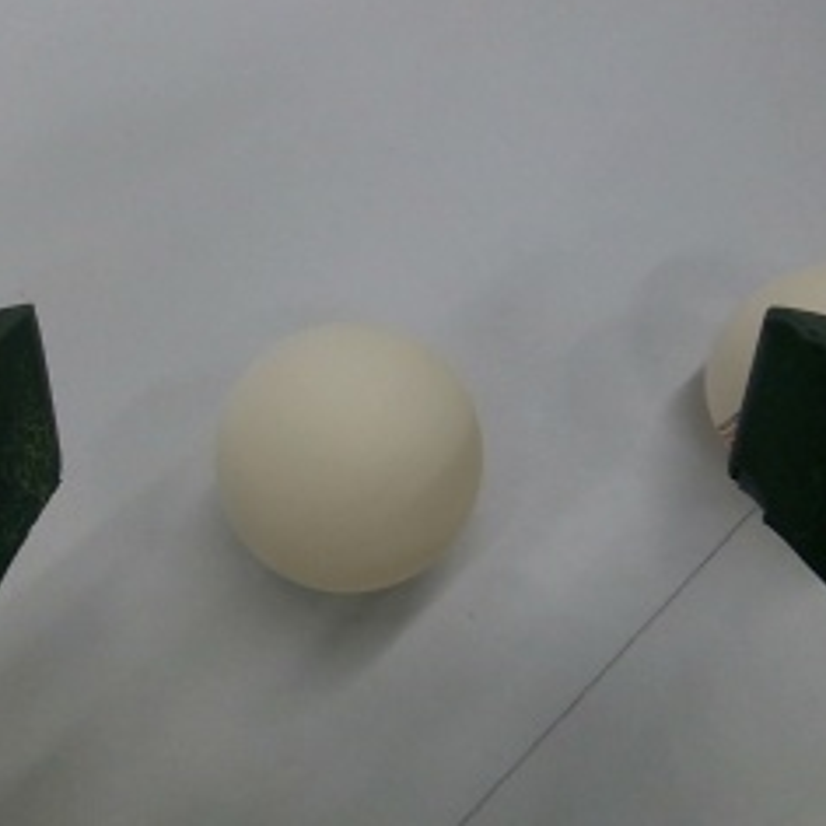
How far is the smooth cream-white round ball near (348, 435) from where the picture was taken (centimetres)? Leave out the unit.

9.8

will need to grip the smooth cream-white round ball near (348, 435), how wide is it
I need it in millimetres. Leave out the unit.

37

